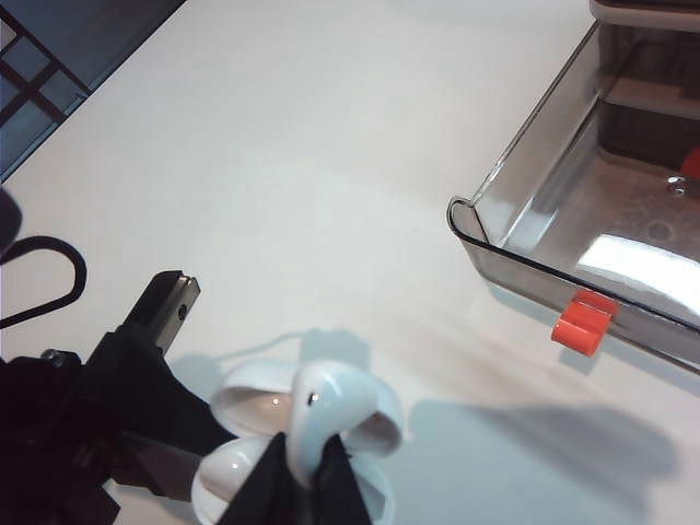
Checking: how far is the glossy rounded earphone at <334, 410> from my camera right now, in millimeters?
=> Approximately 93 mm
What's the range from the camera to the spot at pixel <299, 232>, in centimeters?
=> Approximately 38.0 cm
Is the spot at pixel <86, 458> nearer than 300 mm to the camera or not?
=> Yes
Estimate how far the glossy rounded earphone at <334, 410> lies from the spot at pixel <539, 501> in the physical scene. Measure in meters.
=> Approximately 0.179 m
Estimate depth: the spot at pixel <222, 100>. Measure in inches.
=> Approximately 21.0 in
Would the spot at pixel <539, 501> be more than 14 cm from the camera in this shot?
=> Yes
